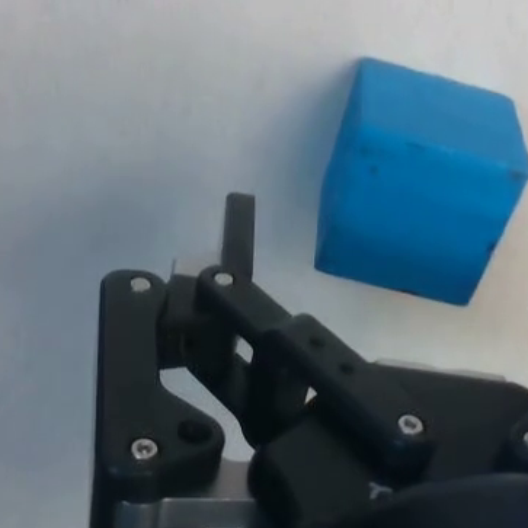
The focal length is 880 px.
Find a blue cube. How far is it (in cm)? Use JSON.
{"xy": [428, 173], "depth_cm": 24.5}
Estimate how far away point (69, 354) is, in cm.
36.2
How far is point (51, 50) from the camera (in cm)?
28.1
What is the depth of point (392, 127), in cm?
24.3
